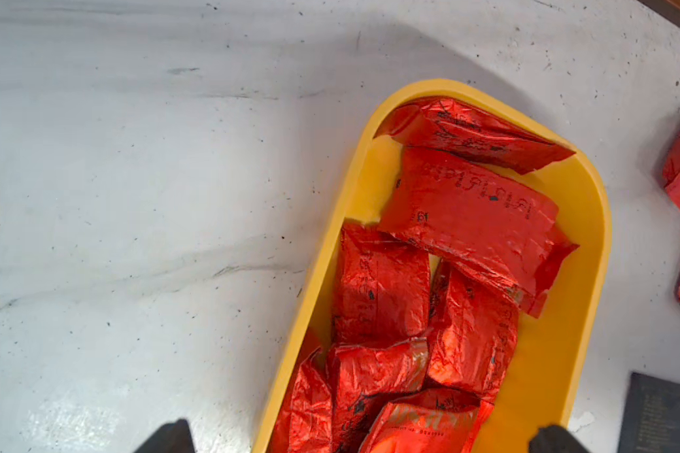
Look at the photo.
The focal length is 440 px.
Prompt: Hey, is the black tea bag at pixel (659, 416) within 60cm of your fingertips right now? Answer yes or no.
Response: Yes.

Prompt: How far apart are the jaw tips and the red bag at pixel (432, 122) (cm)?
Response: 16.7

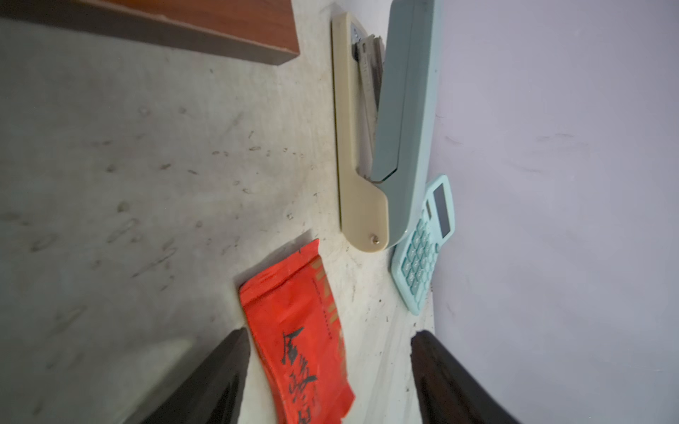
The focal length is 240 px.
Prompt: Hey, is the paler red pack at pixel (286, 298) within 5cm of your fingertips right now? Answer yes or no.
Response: Yes.

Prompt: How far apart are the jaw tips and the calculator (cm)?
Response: 20.3

